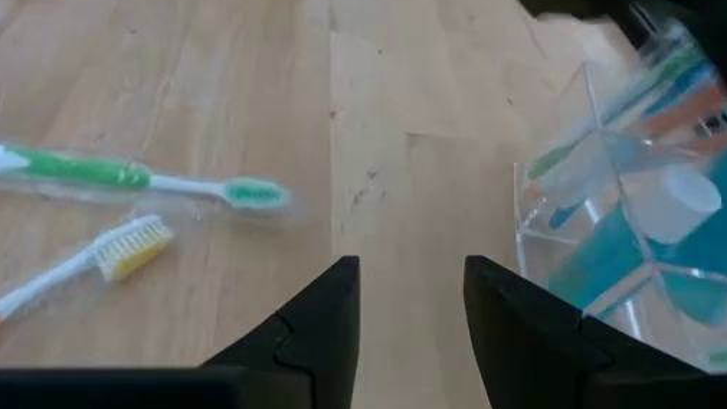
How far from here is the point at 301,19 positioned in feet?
1.10

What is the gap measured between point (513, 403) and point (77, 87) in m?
0.26

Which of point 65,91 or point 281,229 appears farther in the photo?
point 65,91

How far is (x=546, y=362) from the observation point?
6.8cm

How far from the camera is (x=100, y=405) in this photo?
36 mm

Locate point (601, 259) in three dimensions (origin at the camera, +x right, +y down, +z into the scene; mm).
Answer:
(98, 23, 192)

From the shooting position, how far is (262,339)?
0.218ft

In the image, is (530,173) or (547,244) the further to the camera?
(530,173)

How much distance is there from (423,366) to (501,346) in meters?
0.12

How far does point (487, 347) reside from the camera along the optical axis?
90 mm

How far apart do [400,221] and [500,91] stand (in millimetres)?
157

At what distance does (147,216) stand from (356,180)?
4.12 inches

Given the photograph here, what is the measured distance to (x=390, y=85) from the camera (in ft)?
1.03

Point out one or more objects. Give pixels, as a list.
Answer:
- clear cup (654, 244)

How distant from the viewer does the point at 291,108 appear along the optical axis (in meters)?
0.28

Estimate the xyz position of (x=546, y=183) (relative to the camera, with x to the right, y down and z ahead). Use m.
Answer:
(0.108, -0.012, 0.273)

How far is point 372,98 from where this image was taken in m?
0.30

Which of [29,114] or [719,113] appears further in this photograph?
[29,114]
